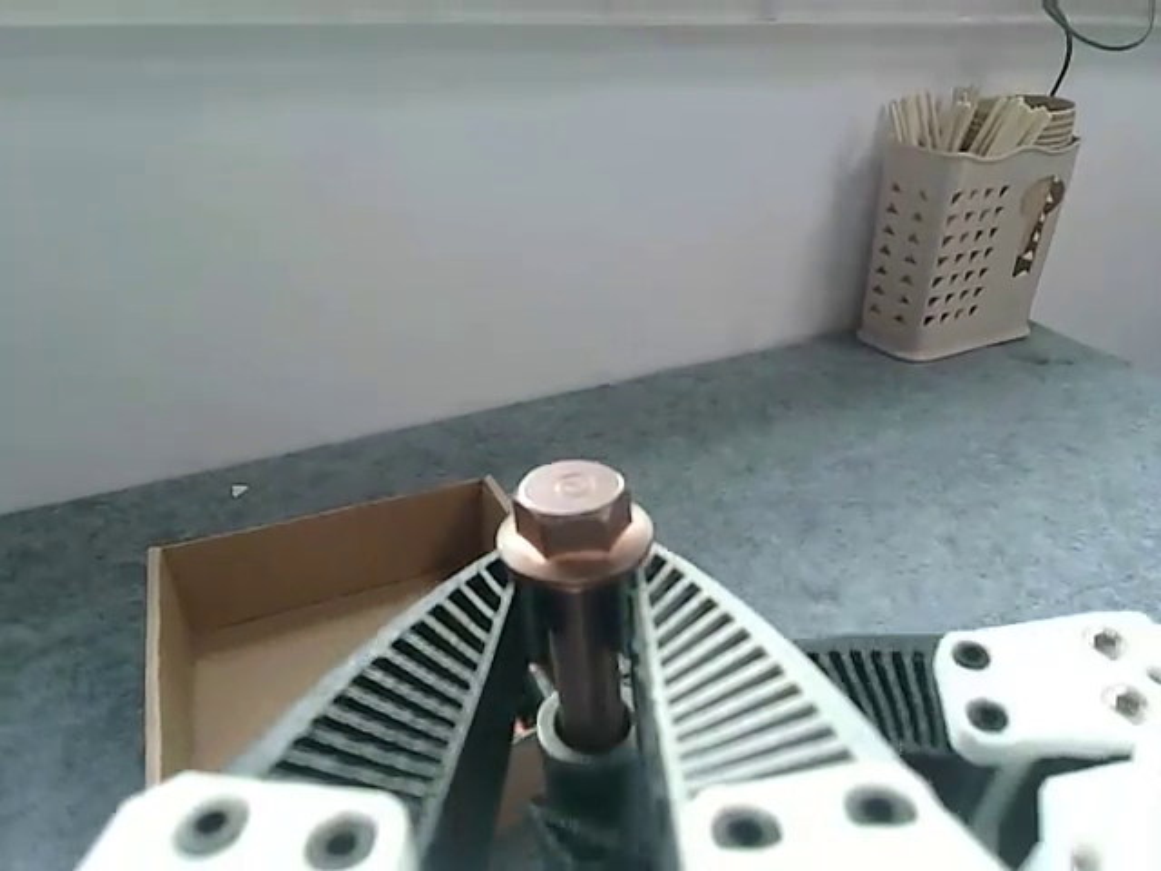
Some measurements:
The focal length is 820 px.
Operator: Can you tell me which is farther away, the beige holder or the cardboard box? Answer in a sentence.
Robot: When the beige holder and the cardboard box are compared by camera distance, the farther is the beige holder.
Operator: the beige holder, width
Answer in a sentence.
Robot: The width across the beige holder works out to 5.4 in.
